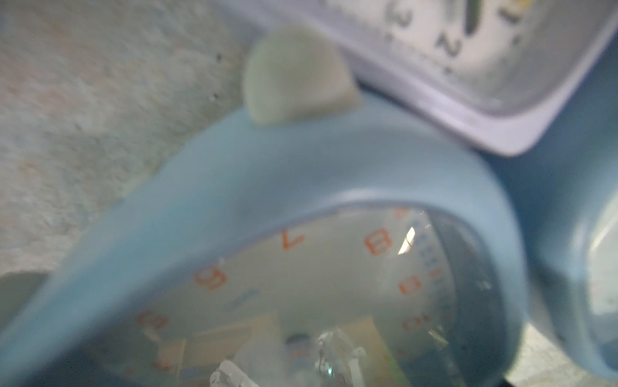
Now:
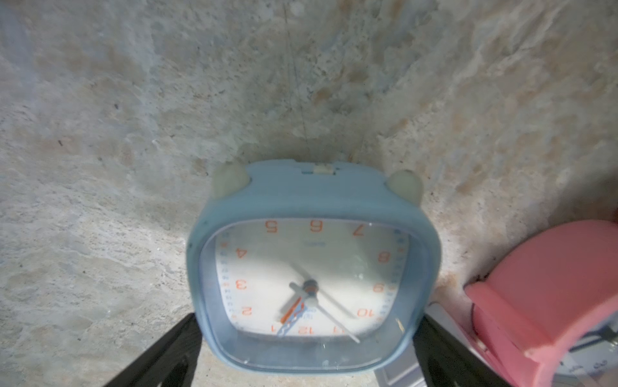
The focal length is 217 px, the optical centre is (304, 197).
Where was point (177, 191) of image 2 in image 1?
out of view
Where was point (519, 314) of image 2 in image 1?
out of view
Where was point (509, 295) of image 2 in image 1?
out of view
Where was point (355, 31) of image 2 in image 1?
out of view
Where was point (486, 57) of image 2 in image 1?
out of view
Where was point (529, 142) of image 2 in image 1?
out of view
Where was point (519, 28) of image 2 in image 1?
out of view
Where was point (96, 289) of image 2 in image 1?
out of view
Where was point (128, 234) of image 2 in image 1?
out of view
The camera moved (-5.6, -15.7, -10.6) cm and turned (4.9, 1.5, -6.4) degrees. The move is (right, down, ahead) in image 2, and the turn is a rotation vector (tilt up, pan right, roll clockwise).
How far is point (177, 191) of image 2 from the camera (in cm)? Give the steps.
In image 1: out of view, so can't triangulate
Estimated depth ≈ 10.9 cm
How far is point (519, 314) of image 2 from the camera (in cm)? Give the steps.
In image 1: out of view, so can't triangulate
Estimated depth ≈ 11.7 cm
